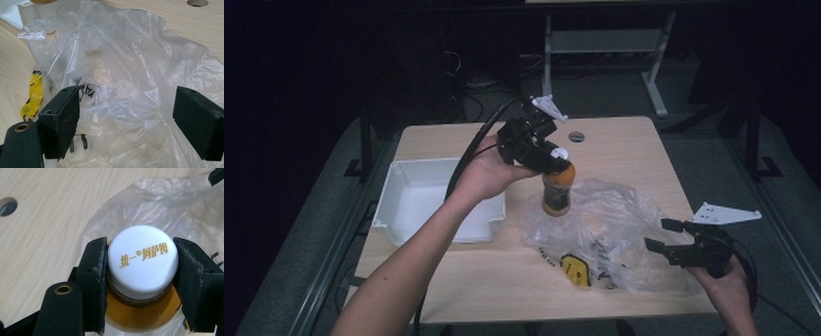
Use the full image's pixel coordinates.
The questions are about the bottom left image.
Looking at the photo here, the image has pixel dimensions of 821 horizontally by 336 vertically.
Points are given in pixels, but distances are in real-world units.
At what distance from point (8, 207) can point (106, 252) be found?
433 mm

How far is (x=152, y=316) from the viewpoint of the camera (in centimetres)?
10.0

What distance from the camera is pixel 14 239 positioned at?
1.370 feet

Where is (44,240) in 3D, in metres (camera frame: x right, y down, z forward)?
(-0.128, -0.023, 0.411)

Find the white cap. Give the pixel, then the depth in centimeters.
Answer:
(142, 261), 8.9 centimeters

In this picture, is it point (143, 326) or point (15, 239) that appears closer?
point (143, 326)

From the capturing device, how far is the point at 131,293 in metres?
0.089

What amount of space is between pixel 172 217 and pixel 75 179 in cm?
24.5

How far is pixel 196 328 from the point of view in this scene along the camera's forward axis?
3.09 inches

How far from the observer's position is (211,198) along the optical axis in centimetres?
40.3

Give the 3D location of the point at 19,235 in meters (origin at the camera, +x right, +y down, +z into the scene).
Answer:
(-0.180, -0.033, 0.420)

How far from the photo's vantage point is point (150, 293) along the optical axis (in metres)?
0.087

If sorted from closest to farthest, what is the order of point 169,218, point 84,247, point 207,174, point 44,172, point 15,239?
1. point 169,218
2. point 84,247
3. point 207,174
4. point 15,239
5. point 44,172

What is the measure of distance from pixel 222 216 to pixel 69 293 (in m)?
0.397

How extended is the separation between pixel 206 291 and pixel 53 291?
0.169 ft

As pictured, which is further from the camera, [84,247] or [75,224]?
[75,224]

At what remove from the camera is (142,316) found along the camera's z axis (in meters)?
0.100

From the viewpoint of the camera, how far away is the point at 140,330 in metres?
0.107
